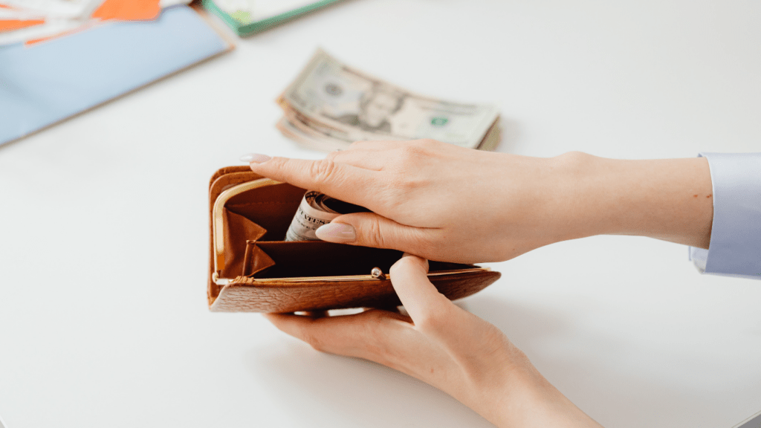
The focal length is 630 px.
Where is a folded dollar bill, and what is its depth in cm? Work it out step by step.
Pixel: (374, 111)
Edge pixels: (279, 98), (498, 127)
Apparent span = sqrt((498 - 279)^2 + (127 - 98)^2) = 221 px
Actual span: about 16.9 cm
Depth = focal length * actual span / apparent span = 630 * 16.9 / 221 = 48.2 cm
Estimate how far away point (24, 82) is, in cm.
48.3
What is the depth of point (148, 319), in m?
0.347
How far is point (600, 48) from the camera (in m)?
0.577
